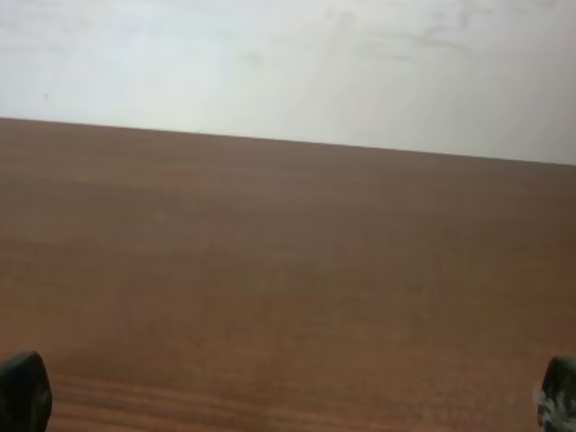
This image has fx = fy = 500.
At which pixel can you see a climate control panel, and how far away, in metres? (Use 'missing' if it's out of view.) missing
